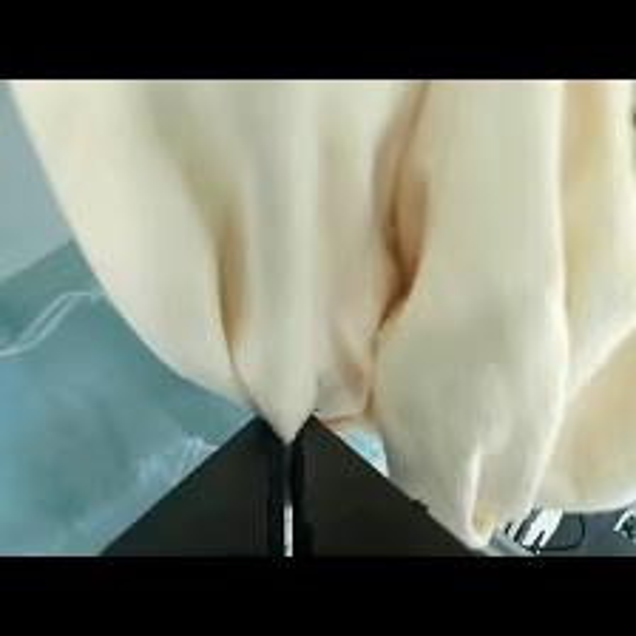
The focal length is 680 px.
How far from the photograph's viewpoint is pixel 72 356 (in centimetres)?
19.4

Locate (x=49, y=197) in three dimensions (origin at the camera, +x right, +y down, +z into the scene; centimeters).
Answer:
(-5.9, -3.2, 16.3)

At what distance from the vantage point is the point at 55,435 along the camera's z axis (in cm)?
20.5

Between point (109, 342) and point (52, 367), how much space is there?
0.02 metres

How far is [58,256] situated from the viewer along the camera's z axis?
174mm

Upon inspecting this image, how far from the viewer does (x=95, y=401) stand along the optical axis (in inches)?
8.26

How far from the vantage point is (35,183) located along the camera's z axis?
15.8cm

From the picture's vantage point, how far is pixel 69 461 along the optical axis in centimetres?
21.6

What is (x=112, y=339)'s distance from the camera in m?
0.20

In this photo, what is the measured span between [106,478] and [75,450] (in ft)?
0.07

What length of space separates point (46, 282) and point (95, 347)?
0.097 feet

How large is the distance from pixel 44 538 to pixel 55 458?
0.03 metres

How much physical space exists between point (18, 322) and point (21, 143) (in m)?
0.05

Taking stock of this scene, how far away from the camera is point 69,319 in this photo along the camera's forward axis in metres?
0.19

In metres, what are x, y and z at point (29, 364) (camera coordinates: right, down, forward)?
(-0.072, 0.010, 0.185)

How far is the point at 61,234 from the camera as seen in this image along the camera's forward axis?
0.562 ft

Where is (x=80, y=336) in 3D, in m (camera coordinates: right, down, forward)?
(-0.061, 0.002, 0.193)
